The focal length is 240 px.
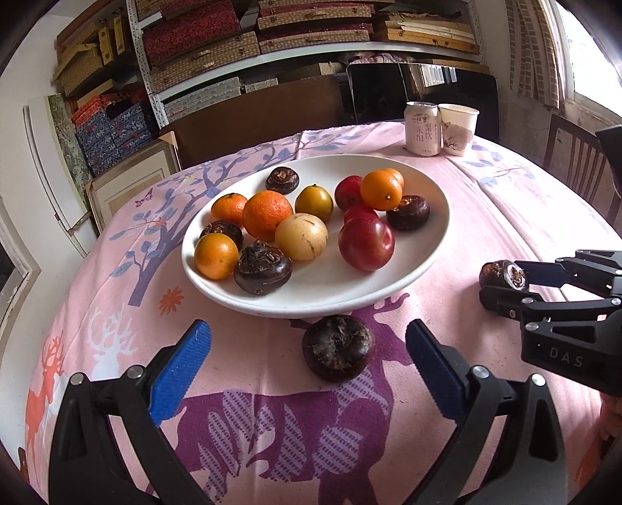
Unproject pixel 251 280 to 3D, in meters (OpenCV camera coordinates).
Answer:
(-0.040, 0.018, 0.166)

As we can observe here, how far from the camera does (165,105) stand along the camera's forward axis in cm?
86.0

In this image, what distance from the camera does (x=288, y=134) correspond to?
1032 millimetres

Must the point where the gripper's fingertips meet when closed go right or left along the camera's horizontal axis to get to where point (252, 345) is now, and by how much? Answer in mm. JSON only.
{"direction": "left", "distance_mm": 39}

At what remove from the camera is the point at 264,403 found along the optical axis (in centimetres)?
12.5

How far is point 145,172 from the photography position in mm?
940

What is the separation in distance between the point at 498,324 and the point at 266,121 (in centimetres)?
113.9

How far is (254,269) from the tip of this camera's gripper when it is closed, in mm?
57

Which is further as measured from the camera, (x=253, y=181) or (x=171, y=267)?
(x=253, y=181)

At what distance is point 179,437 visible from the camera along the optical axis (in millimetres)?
107

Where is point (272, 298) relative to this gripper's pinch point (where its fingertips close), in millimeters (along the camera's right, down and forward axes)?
(-25, -3, 41)

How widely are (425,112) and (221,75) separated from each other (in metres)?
0.995

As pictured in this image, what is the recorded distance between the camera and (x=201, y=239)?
17.7cm

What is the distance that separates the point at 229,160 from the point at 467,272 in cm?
49.0

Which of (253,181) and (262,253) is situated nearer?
(262,253)

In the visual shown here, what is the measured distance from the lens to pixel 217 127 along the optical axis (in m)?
0.959

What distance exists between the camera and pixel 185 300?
20.1 cm

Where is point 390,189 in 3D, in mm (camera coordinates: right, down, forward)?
(67, -53, 178)

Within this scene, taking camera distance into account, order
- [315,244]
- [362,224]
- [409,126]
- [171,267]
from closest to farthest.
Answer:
[362,224]
[315,244]
[171,267]
[409,126]

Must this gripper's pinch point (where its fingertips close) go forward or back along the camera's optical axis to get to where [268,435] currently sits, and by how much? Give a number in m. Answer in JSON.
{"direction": "back", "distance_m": 0.022}

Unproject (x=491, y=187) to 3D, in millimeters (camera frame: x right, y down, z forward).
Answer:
(247, -91, 241)

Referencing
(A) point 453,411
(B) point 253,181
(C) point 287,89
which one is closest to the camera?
(A) point 453,411

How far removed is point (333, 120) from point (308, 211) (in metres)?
1.007

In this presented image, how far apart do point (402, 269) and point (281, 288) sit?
9.2 cm

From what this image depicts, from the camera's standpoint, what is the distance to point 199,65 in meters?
0.748

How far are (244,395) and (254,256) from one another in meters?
0.097

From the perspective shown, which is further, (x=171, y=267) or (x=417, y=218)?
(x=171, y=267)
